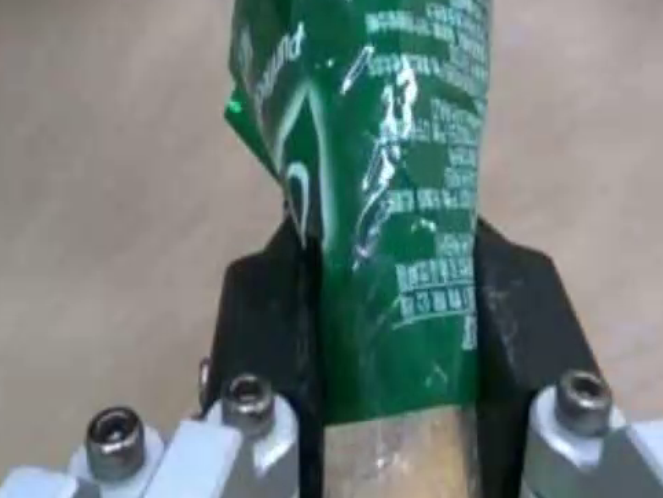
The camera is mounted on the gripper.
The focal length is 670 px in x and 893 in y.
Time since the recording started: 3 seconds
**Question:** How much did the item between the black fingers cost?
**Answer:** The photo doesn't show a readable price, so I can't tell.

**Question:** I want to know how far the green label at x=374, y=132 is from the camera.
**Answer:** 104mm

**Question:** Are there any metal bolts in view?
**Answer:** Yes, there are.

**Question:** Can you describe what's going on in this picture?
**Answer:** A gripper with two black fingers is holding a clear item with a shiny green wrapper that has white printing on it. Metal bolts and light grey parts of the gripper show along the bottom. The background is a plain, blurry brownish surface.

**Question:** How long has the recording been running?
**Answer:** 3 seconds

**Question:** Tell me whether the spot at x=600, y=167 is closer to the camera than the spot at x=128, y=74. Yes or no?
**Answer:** No

